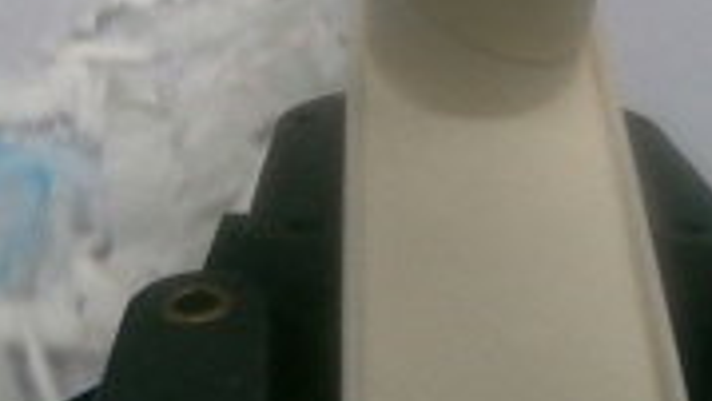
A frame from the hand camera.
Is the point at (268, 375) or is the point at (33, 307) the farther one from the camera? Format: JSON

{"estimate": "point at (33, 307)"}

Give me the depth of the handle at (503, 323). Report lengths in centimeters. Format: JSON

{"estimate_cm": 7.6}

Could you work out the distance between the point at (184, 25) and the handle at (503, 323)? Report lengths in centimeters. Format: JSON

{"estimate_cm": 16.0}

